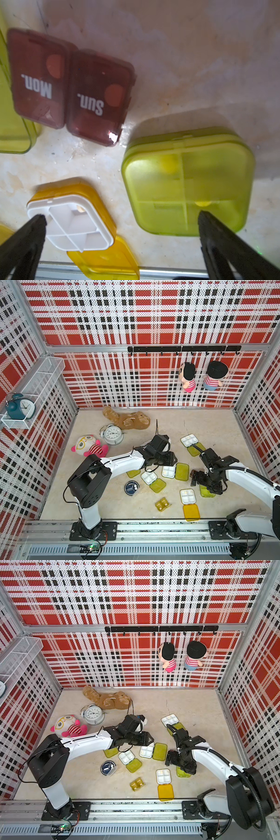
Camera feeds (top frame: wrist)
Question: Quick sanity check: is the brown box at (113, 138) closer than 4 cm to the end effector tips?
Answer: no

